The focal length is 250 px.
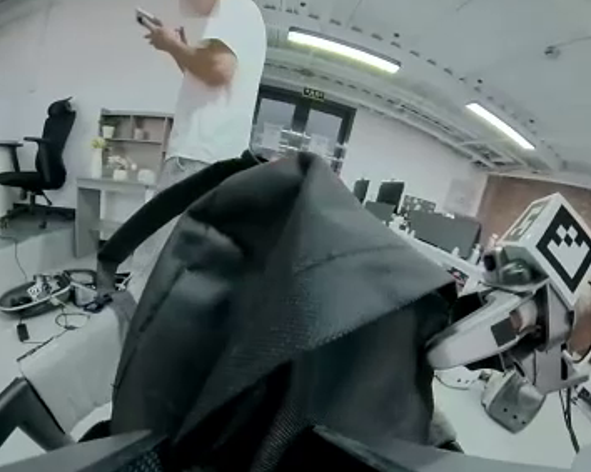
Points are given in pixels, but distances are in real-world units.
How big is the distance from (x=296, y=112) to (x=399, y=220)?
2875 millimetres

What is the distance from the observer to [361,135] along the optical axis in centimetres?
455.6

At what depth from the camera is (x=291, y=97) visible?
4429 mm

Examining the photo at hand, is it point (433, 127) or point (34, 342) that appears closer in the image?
point (34, 342)

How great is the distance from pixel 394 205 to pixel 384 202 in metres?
0.24

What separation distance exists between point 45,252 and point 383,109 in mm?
4913

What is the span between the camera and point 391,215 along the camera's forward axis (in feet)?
9.39

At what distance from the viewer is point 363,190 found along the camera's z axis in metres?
4.21

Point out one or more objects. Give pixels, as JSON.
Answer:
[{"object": "white shirt", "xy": [237, 92]}]

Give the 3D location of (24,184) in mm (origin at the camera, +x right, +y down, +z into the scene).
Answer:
(-2249, -630, 1473)

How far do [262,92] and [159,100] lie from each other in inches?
112.04

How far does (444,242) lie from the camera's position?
6.175 ft

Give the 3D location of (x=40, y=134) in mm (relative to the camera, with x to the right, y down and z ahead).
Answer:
(-2388, -1214, 1760)

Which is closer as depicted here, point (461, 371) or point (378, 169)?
point (461, 371)

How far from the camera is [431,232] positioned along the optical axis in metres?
2.06

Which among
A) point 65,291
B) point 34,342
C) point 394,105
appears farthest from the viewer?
point 394,105

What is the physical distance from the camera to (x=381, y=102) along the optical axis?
13.833 ft

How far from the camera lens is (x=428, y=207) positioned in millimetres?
2629
